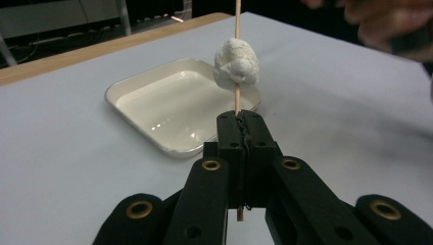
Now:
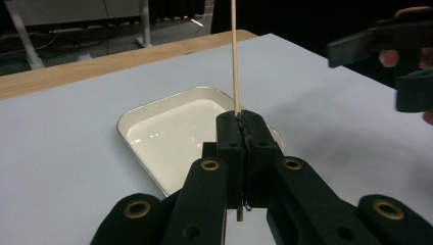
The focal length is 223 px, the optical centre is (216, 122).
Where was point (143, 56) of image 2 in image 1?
[124, 43]
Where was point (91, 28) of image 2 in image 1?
[72, 35]
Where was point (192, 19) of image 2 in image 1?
[172, 17]
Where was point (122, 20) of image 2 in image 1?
[102, 25]
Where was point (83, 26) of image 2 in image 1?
[63, 34]
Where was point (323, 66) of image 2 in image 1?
[298, 35]
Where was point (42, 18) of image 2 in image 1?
[20, 30]
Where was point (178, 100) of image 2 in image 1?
[161, 72]
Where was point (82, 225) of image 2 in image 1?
[82, 178]
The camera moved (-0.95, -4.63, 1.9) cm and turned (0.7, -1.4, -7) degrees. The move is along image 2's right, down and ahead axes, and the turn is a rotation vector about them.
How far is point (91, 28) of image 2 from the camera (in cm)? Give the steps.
In image 1: (72, 35)
Lens distortion: small
With the camera's turn undone = (72, 35) rotated by (-0.7, 1.4, 7) degrees = (91, 23)
Disparity in y = 23 − 28 = -5 px, too small to triangulate
Estimated depth ≈ 187.1 cm
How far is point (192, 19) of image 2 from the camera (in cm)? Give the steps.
In image 1: (172, 17)
Lens distortion: small
With the camera's turn undone = (172, 17) rotated by (-0.7, 1.4, 7) degrees = (191, 16)
Disparity in y = 16 − 19 = -3 px, too small to triangulate
Estimated depth ≈ 241.4 cm
